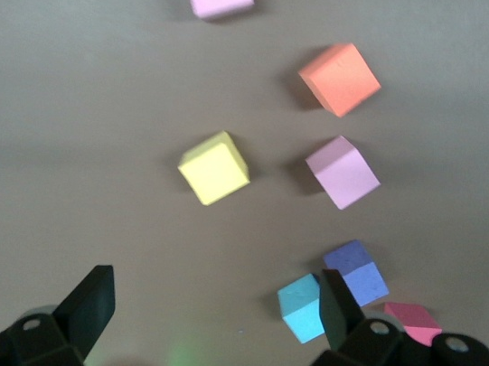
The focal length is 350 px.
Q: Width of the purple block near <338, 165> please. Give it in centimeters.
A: 5.9 cm
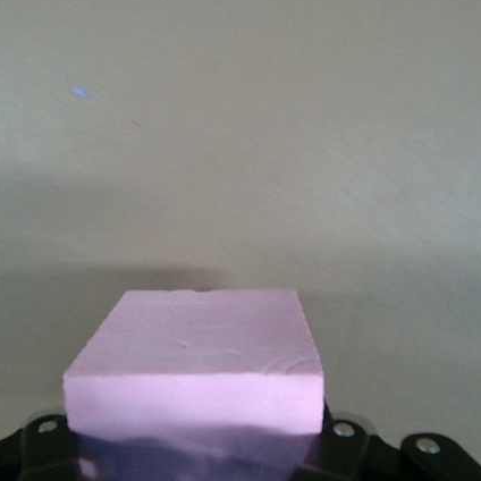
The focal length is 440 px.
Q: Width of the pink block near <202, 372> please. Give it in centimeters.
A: 6.3 cm
